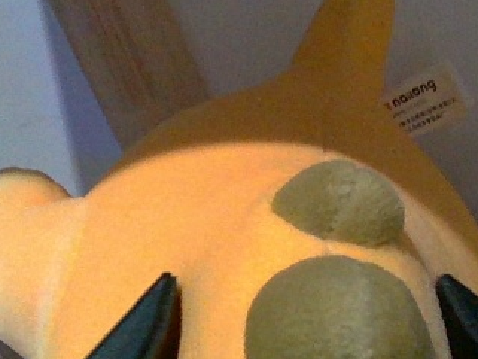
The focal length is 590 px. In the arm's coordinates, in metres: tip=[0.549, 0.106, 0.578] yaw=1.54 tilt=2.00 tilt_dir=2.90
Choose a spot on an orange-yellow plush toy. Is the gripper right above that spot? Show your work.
Orange-yellow plush toy: at (306, 228)
Going straight down, the gripper lands at: (297, 296)
Error right in the image ≈ 0.006 m
Error up in the image ≈ -0.017 m, after correcting for the viewing angle (in raw pixels, the point is above the landing spot)
Image right, in the arm's axes = (cos(yaw), sin(yaw)) = (cos(1.54), sin(1.54)) = (0.031, 1.000)
Image up, in the arm's axes = (-sin(yaw), cos(yaw)) = (-1.000, 0.031)
Move = error right × image right + error up × image up = 0.006 × (0.031, 1.000) + (-0.017) × (-1.000, 0.031) = (0.017, 0.005) m
New position = tip + move = (0.549, 0.106) + (0.017, 0.005) = (0.566, 0.111) m
Distance to move = √(0.017² + 0.005²) = 0.018 m
Lined up (within 0.02 m)? 0.018 < 0.02, so yes
